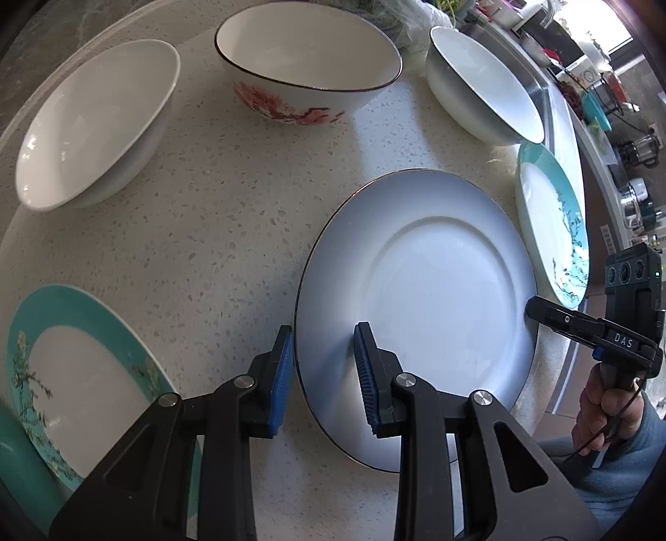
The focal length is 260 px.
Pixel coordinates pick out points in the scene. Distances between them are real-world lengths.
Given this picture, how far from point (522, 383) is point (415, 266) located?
138mm

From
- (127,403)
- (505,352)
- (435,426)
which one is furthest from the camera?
(505,352)

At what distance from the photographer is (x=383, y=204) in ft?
0.415

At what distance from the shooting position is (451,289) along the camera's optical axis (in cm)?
14.1

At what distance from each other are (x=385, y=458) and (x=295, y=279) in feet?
0.351

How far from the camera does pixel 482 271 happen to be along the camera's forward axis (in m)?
0.153

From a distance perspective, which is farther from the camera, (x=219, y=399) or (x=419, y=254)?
(x=419, y=254)

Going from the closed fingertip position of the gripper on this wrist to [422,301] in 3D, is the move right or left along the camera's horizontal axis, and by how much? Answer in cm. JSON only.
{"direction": "right", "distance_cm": 5.3}

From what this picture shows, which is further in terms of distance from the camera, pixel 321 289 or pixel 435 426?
pixel 321 289

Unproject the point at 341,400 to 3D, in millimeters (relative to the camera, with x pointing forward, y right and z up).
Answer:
(106, 7, -60)

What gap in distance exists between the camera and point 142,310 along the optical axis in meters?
0.104

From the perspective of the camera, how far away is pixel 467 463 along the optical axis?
0.047 meters

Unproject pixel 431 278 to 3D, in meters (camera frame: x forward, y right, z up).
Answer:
(0.136, 0.059, -0.006)

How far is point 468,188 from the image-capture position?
0.149 meters

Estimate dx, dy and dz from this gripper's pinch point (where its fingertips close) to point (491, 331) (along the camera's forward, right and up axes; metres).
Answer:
(0.016, 0.114, -0.008)

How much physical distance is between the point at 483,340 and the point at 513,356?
39 mm

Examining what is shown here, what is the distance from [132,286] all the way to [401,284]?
141mm

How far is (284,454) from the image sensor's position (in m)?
0.113

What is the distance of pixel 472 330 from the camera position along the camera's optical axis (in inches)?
5.58

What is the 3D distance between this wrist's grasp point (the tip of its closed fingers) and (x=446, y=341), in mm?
71

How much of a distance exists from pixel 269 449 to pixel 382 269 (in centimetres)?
11.6

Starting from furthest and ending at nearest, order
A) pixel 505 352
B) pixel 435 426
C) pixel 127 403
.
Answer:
pixel 505 352
pixel 127 403
pixel 435 426

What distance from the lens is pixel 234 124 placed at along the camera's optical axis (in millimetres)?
134

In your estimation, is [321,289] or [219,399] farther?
[321,289]

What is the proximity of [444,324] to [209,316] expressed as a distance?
127 mm

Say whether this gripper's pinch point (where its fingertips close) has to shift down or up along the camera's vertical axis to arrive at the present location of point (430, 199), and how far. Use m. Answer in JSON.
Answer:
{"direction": "up", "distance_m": 0.075}

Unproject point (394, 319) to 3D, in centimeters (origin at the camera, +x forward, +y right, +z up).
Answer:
(12.5, 3.4, -2.6)
